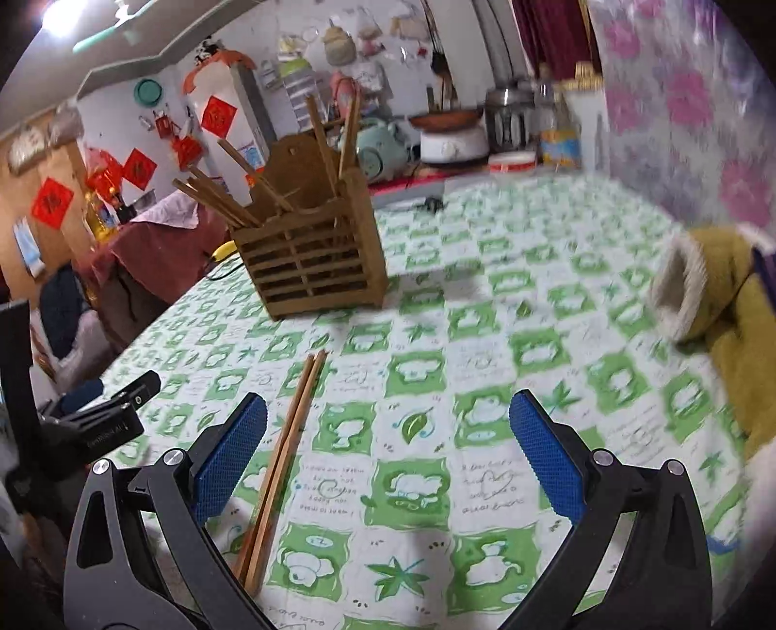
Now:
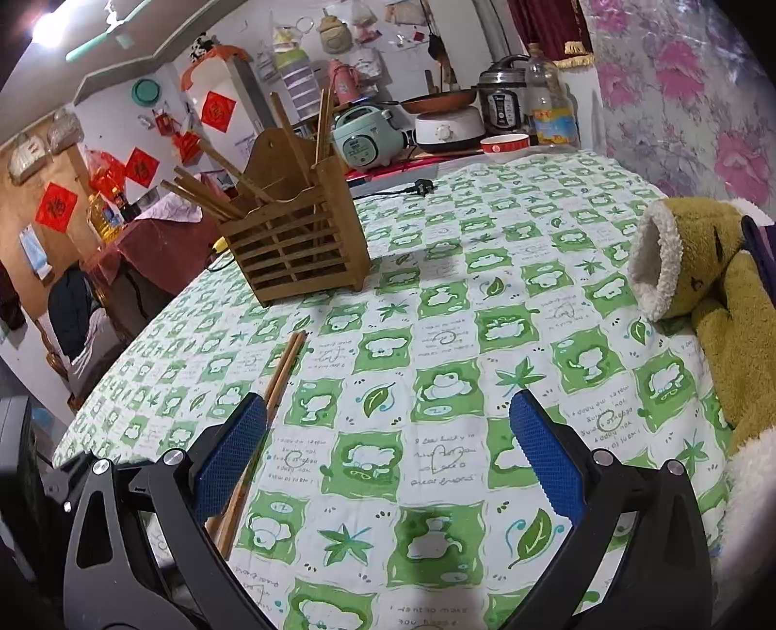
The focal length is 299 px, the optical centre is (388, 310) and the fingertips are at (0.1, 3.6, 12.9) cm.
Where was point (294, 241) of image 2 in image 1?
[313, 254]
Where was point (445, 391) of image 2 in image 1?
[487, 415]
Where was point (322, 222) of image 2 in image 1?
[343, 235]
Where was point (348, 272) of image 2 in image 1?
[369, 289]
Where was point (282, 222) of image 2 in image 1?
[300, 233]
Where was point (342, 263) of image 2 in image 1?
[364, 280]
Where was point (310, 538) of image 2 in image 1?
[357, 573]
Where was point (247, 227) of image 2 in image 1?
[263, 236]
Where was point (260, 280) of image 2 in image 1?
[273, 293]
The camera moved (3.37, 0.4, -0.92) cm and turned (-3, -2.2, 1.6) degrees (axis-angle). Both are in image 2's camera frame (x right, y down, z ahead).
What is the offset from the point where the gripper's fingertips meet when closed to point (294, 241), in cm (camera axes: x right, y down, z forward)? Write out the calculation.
Match in image 1: (313, 254)
Lens distortion: too large to triangulate
Estimated depth ≈ 29.3 cm
Right of the camera ≈ -9.8 cm
Down from the camera ≈ -7.2 cm
Offset = (right, down, depth) - fingertips = (-9.8, -7.2, 29.3) - (0.1, 3.6, 12.9) = (-9.9, -10.8, 16.4) cm
If I closed now, would that point be between the fingertips? no
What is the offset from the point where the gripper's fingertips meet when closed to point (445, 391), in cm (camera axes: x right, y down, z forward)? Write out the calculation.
Match in image 1: (487, 415)
Lens distortion: too large to triangulate
Estimated depth ≈ 17.9 cm
Right of the camera ≈ 3.6 cm
Down from the camera ≈ 5.1 cm
Offset = (right, down, depth) - fingertips = (3.6, 5.1, 17.9) - (0.1, 3.6, 12.9) = (3.5, 1.5, 5.0) cm
If I closed now, would that point be between the fingertips? no
